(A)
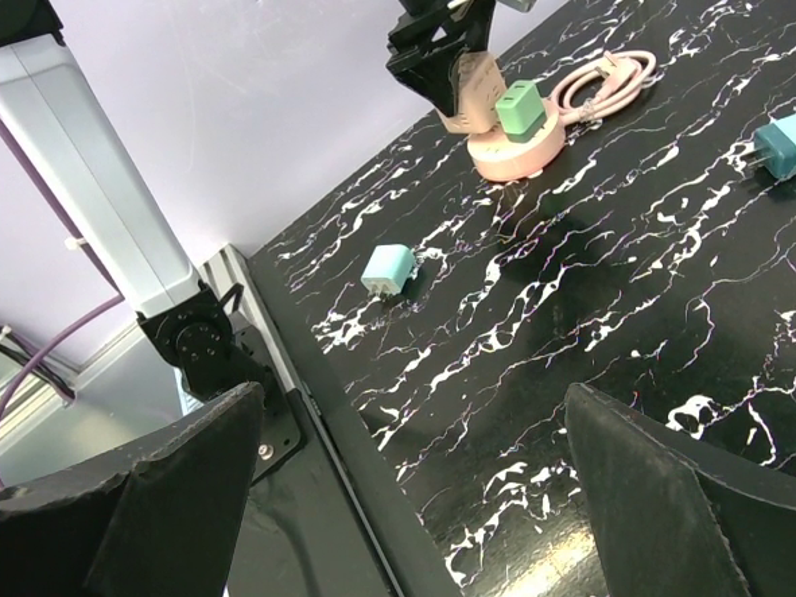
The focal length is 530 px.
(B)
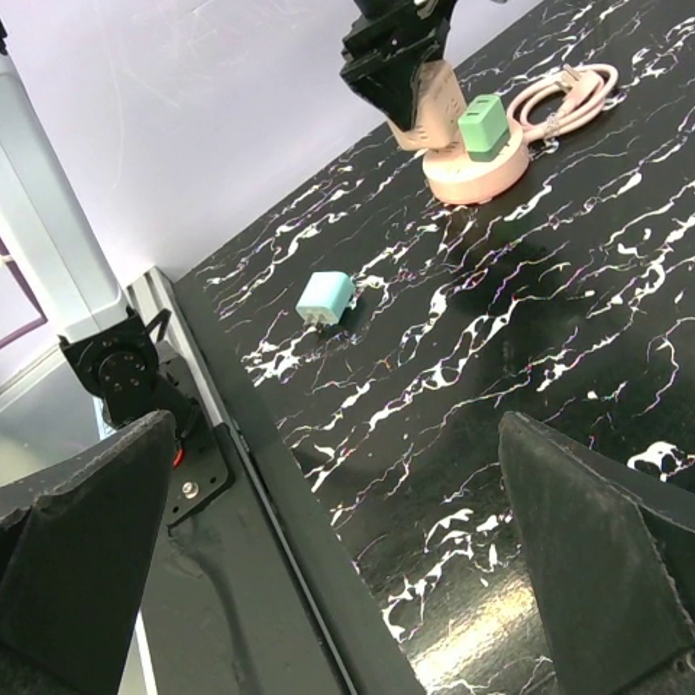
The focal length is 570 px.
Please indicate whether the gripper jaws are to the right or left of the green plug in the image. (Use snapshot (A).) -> left
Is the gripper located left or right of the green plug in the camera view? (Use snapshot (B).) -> left
